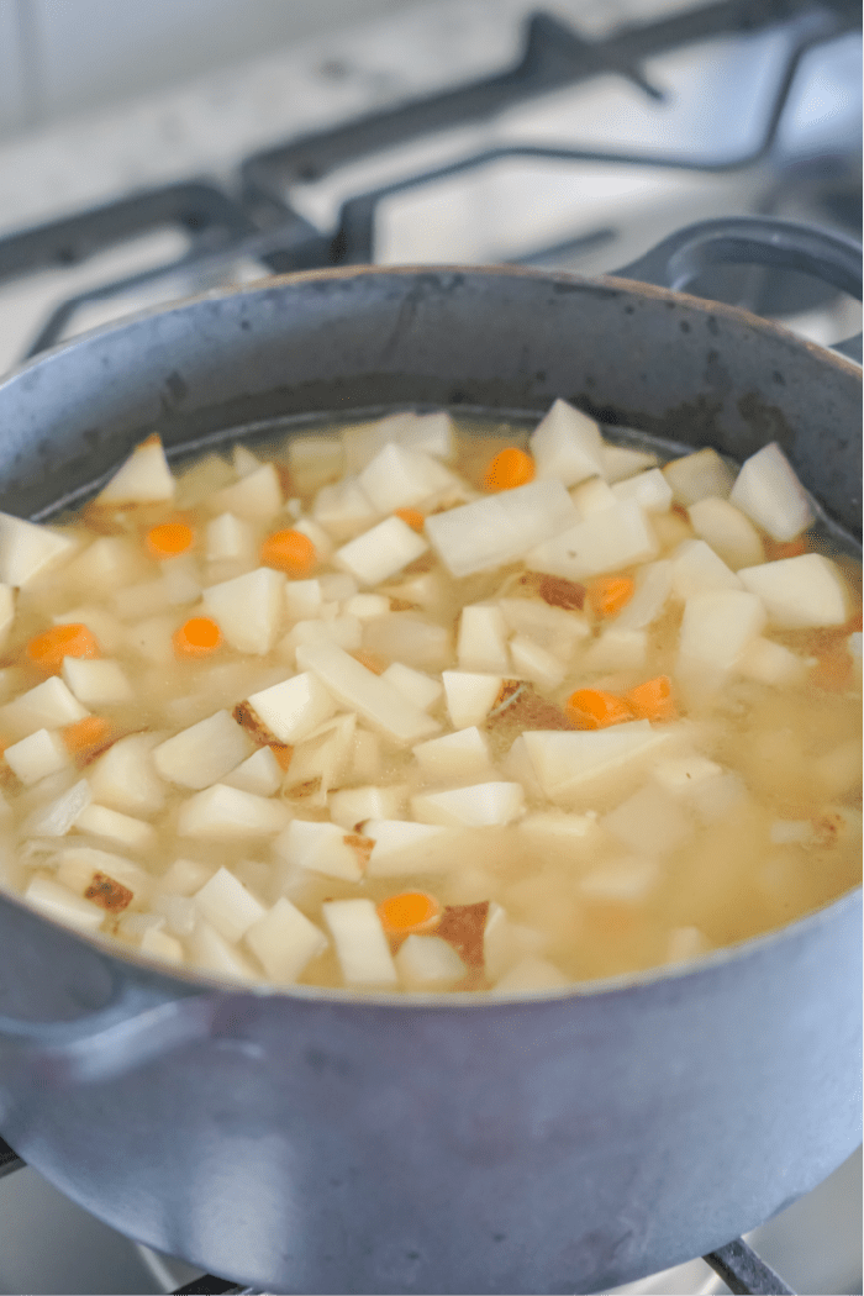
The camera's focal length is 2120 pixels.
I need the length of the diced potato at (x=594, y=757).
=> 4 cm, roughly.
Calculate the distance from the potato cube at (x=361, y=942) to the diced potato at (x=594, y=757).
=> Straight line: 8 cm.
